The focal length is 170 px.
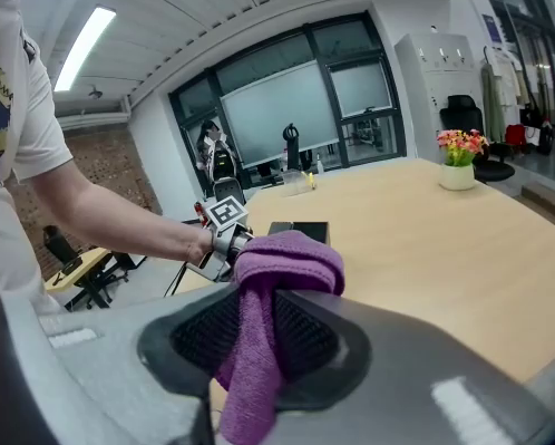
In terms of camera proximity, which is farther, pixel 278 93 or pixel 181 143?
pixel 181 143

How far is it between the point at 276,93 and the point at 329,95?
744 mm

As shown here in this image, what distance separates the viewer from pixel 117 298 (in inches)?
55.68

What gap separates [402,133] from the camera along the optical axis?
1918 mm

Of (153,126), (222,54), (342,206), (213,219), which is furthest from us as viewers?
(153,126)

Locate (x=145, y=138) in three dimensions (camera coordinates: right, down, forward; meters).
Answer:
(-2.483, -1.560, 2.407)

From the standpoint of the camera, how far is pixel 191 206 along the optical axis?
9.654 ft

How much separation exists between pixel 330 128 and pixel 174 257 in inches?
100.43

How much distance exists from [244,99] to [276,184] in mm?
1476

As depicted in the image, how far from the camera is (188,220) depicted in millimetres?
3116

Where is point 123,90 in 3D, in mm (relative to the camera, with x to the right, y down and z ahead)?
(-2588, -2217, 1677)

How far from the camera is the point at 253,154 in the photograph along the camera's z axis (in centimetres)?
256.7

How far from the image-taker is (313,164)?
2.575 metres

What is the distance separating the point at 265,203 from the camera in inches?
31.46

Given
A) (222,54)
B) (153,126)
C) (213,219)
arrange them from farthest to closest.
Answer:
(153,126) → (222,54) → (213,219)

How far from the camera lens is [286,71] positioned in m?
1.874

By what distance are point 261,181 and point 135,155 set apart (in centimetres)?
263.5

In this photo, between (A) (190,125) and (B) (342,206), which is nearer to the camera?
(B) (342,206)

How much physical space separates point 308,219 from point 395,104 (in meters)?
2.497

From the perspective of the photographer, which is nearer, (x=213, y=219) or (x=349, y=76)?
(x=213, y=219)

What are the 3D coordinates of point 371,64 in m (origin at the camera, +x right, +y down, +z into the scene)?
(1.367, -2.086, 1.624)

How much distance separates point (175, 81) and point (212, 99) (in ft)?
2.375

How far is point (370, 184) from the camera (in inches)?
26.51
